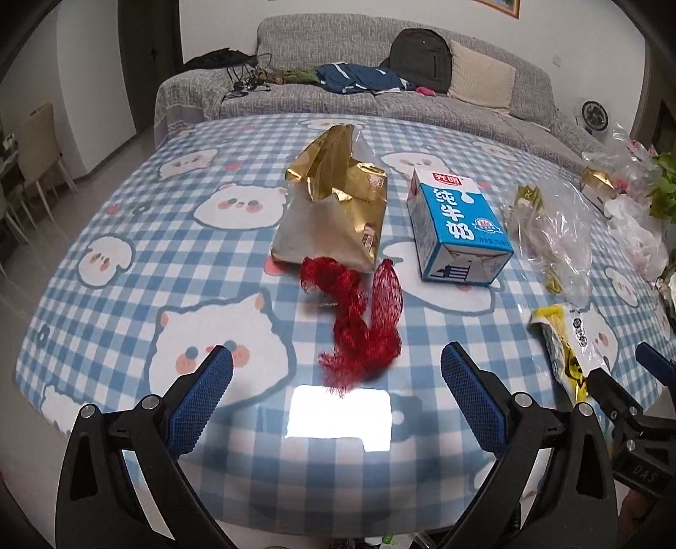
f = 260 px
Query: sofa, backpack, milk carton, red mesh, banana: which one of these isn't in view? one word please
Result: banana
Query: The table at 126,295 to the gold foil bag at 333,210, how far (cm)? Digits only.
Result: 19.0
Query: Looking at this photo, what's the depth of the table at 126,295 (cm)? Digits only.
Result: 17.2
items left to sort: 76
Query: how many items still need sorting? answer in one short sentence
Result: there are 76 items left to sort.
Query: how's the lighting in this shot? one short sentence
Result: the room is lit well enough to see things clearly, with a bright glare patch on the table.
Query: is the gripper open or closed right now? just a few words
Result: it's open
